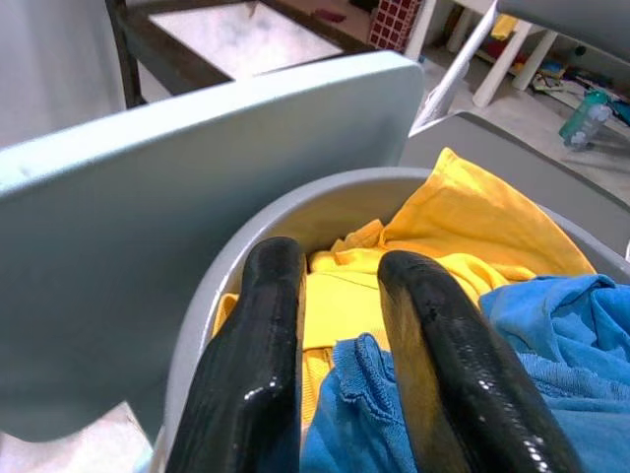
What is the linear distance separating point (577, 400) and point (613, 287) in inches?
3.73

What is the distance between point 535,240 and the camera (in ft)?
1.024

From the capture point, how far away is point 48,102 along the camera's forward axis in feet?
2.943

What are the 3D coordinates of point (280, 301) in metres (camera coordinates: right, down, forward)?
(-0.007, 0.012, 0.072)

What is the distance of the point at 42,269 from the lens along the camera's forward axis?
0.199 metres

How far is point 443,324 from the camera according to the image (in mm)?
66

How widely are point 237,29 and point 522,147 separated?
0.613 metres

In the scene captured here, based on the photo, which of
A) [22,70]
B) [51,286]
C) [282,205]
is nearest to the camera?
[51,286]

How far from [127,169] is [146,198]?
2.2 cm

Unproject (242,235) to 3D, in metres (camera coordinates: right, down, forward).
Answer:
(-0.046, -0.001, 0.244)

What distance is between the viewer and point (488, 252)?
33.4 cm

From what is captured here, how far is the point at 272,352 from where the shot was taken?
2.40 inches

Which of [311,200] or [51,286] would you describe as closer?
[51,286]

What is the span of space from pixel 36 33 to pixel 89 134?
0.844 m

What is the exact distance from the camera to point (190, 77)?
64.2 centimetres

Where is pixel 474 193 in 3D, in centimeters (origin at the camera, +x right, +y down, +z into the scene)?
(12.3, -3.3, 31.3)

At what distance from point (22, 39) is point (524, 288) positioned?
100.2 cm

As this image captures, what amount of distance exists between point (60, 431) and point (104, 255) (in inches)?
5.25

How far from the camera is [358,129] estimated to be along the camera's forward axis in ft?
1.083

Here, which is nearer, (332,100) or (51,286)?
(51,286)

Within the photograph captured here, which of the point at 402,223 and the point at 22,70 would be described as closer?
the point at 402,223

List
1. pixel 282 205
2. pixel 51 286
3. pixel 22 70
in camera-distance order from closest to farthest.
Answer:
pixel 51 286, pixel 282 205, pixel 22 70

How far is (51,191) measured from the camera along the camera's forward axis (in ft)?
0.595
